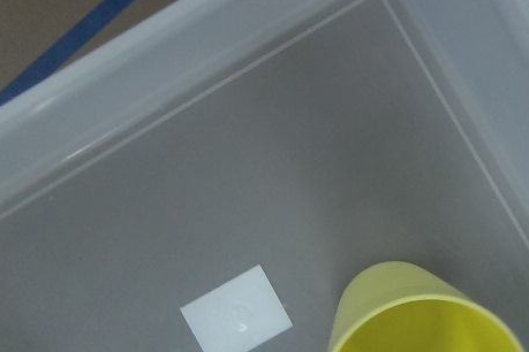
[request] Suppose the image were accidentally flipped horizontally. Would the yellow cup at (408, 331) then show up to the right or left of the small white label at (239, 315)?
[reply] Left
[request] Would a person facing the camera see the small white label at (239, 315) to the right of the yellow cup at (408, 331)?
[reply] Yes
